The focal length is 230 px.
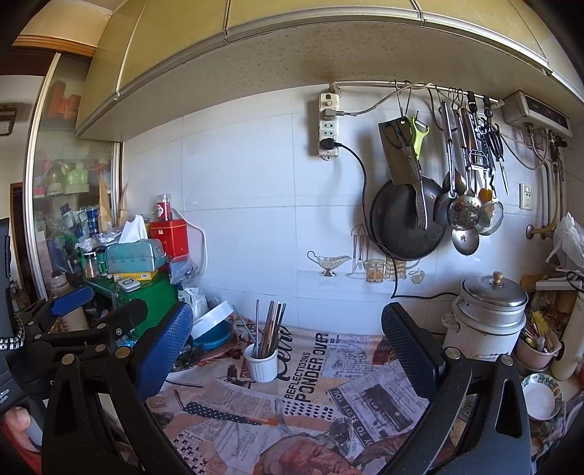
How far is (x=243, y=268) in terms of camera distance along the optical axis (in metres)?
0.766

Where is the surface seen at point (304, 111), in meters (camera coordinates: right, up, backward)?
(0.056, 0.397, -0.605)

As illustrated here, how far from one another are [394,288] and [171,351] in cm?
67.8

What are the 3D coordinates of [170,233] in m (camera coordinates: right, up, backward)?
(-0.411, 0.027, -0.728)

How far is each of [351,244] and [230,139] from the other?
1.709 ft

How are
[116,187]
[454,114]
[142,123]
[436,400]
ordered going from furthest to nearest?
[116,187], [142,123], [454,114], [436,400]

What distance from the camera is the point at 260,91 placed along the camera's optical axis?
608 mm

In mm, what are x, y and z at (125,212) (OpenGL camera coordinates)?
(-693, 124, -786)

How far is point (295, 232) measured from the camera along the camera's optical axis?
2.263 ft

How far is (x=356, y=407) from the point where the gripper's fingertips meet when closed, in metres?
0.511

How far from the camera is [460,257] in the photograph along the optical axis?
1.793 ft

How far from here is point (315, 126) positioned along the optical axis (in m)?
0.607

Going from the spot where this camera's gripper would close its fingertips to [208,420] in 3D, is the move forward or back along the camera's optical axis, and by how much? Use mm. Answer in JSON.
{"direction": "forward", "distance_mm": 265}

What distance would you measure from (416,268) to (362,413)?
44.0 centimetres

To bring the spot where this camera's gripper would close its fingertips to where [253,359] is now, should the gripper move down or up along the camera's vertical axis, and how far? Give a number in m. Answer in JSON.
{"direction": "down", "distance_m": 0.272}

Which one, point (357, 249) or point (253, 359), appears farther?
point (357, 249)

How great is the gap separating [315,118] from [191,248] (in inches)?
25.01

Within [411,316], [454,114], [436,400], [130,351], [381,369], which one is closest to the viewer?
[436,400]

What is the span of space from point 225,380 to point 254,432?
209 mm

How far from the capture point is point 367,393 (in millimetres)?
468

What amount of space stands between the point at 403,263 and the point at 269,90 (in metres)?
0.687

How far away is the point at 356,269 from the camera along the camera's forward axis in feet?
2.151

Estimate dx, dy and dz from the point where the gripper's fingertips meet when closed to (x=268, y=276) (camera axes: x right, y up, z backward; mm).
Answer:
(-58, -80, -614)

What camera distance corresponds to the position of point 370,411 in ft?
1.325

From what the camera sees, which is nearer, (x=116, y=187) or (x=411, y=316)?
(x=411, y=316)

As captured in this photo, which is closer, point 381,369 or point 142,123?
point 381,369

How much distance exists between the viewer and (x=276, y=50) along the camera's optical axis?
1.263 ft
